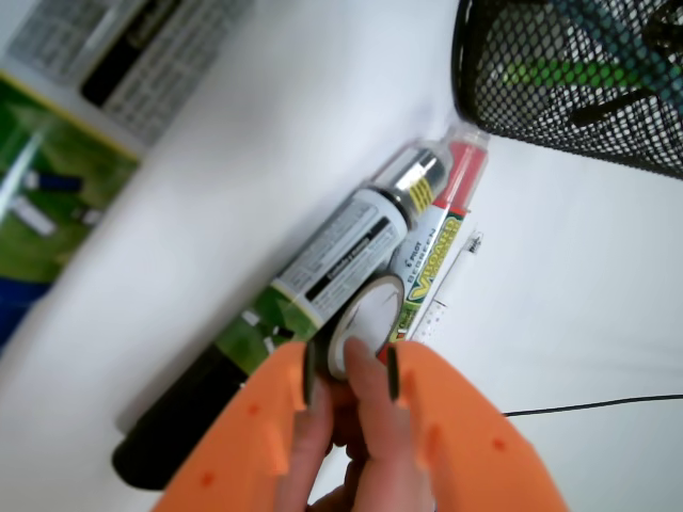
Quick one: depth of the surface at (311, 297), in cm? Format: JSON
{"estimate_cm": 10.5}
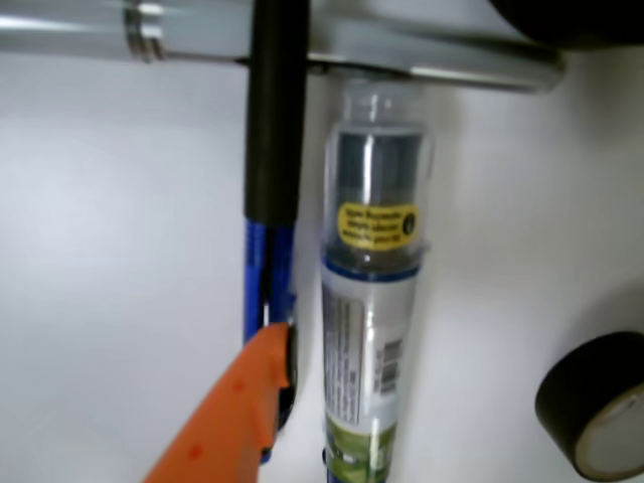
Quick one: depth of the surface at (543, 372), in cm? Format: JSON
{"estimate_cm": 10.9}
